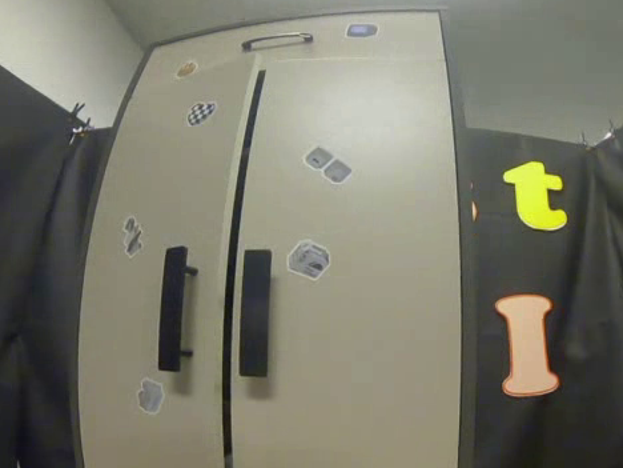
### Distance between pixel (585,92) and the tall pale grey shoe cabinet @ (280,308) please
Best guess: 166.6 centimetres.

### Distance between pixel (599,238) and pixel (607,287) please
Best guess: 21.2 centimetres.

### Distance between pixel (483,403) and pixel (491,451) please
Best guess: 17.8 centimetres.

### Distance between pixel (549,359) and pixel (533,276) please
Best guess: 31.0 centimetres.

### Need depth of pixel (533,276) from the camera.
Depth: 123.8 centimetres.

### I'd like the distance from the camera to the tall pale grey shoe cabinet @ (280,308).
46.2 centimetres or so.

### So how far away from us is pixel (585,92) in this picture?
Roughly 141.0 centimetres from the viewpoint.

